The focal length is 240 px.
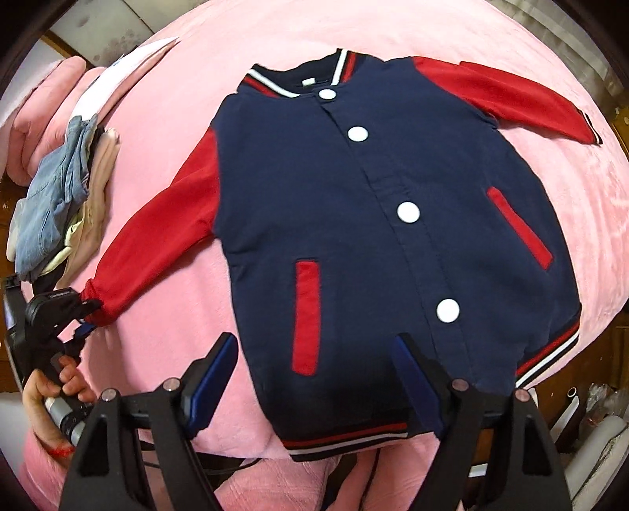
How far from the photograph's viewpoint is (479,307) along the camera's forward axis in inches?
5.82

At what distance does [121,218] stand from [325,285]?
324 millimetres

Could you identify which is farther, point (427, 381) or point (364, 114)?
point (364, 114)

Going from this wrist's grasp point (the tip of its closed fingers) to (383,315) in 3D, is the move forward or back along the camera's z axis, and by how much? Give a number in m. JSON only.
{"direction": "forward", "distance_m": 0.036}

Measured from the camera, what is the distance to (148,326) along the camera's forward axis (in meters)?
0.224

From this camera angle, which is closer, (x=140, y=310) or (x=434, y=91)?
(x=434, y=91)

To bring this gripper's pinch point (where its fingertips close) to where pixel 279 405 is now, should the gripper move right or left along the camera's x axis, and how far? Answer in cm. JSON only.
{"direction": "left", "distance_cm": 3.0}

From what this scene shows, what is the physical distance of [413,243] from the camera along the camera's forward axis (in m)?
0.166

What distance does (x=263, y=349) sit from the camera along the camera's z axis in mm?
183

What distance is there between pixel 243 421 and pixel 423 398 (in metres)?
0.194

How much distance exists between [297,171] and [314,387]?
0.177 m

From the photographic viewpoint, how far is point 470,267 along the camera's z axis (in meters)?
0.153

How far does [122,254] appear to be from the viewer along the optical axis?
22.8cm

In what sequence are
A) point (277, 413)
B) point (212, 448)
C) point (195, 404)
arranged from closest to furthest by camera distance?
point (195, 404) < point (277, 413) < point (212, 448)

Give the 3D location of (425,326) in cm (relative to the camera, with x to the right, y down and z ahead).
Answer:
(7.9, 4.1, 15.7)

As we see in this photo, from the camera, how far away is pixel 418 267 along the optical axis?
0.163 metres

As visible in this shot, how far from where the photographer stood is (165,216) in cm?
21.9

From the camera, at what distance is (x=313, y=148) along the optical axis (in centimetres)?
19.7

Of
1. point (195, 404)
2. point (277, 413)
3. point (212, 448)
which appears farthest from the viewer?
point (212, 448)

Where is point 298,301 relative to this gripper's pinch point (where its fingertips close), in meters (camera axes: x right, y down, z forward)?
(-0.014, -0.012, 0.052)

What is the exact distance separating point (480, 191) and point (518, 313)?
0.105 metres

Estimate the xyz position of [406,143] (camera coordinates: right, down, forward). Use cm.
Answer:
(8.0, -11.0, 17.9)

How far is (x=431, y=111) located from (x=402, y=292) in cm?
18.1

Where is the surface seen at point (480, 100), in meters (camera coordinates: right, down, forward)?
(0.179, -0.182, 0.165)

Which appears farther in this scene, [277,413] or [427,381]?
[277,413]

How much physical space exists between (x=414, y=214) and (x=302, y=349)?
0.133 m

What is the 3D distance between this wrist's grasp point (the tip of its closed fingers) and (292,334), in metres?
0.054
